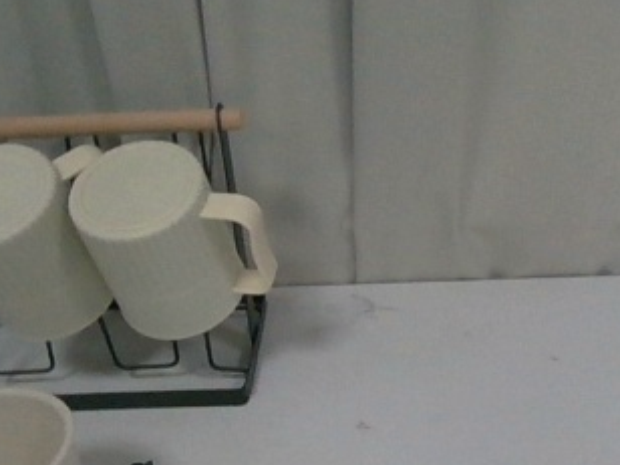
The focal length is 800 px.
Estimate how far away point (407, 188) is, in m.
0.592
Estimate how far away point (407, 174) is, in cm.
58.5
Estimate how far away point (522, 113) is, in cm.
56.0
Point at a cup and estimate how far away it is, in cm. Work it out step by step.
Location: (151, 222)
Opposite edges: (126, 143), (222, 318)
Apparent span = √((222 - 126)² + (318 - 143)²) = 200 px
Real span ≈ 11.5 cm
Distance from the camera = focal length · real span / apparent span = 800 · 11.5 / 200 = 46.0 cm
